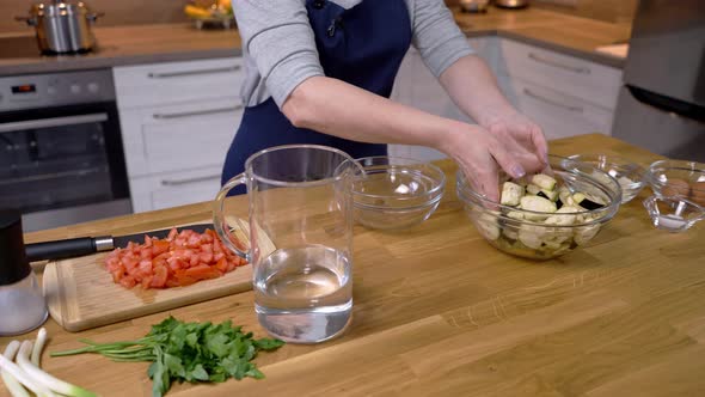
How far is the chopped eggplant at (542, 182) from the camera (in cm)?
92.2
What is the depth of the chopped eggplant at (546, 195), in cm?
90.7
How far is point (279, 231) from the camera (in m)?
0.72
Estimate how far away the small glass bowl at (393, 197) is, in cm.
106.1
